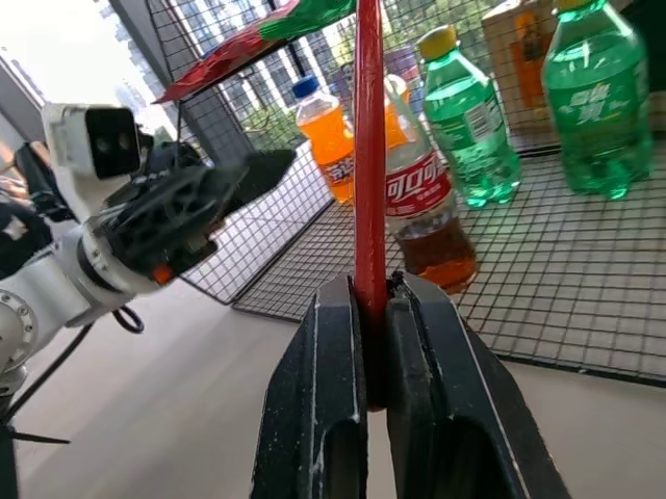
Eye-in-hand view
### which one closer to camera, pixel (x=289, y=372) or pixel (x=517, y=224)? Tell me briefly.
Closer: pixel (x=289, y=372)

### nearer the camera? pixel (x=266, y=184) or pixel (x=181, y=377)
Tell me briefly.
pixel (x=266, y=184)

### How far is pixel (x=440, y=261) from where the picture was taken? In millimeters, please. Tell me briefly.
294 millimetres, roughly.

